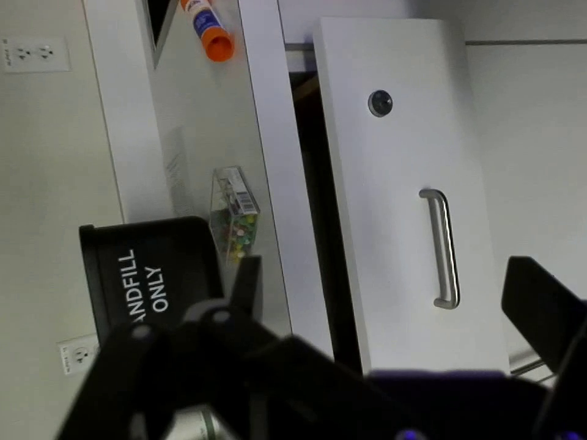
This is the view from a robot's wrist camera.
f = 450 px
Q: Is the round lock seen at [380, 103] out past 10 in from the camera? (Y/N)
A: Y.
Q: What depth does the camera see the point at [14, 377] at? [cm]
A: About 84.9 cm.
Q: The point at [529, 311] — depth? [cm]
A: About 14.1 cm.
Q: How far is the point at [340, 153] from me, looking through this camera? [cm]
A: About 39.0 cm.
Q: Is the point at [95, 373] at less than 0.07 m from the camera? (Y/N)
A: N.
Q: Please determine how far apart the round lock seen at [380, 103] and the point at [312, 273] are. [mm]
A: About 169 mm.
